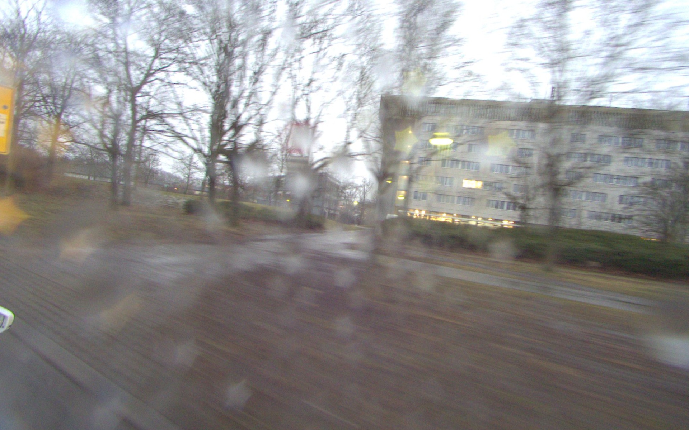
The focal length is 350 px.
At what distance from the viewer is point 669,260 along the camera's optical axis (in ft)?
61.3

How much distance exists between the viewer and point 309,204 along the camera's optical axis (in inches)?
249

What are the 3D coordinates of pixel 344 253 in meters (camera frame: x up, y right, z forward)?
(-0.96, -0.06, 12.37)

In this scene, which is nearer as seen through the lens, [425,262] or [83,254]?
[83,254]

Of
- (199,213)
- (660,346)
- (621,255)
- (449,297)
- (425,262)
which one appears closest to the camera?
(660,346)

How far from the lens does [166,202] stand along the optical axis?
3122 centimetres

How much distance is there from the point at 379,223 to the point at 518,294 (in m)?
4.19

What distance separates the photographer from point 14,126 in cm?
1612

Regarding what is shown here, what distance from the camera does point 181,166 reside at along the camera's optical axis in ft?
83.8

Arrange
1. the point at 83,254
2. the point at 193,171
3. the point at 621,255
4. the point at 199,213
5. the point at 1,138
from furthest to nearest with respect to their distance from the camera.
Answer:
the point at 193,171 → the point at 199,213 → the point at 621,255 → the point at 1,138 → the point at 83,254

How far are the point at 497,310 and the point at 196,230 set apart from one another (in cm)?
1153

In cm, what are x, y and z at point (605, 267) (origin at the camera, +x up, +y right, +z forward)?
(-231, 1449, 1975)

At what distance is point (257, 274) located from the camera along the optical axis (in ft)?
22.8

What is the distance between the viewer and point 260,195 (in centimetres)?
626

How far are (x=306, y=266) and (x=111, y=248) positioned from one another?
5085 mm

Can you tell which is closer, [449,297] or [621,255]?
[449,297]

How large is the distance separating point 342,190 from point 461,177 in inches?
2909

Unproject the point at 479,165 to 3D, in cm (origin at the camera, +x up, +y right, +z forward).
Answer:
(1206, 2822, 7487)

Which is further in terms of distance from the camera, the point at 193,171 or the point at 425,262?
the point at 193,171

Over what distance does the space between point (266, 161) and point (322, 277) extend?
2419 millimetres

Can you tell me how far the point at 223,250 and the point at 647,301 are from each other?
12.0 m

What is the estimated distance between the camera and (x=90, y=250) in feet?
27.6

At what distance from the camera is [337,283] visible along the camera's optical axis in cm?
707
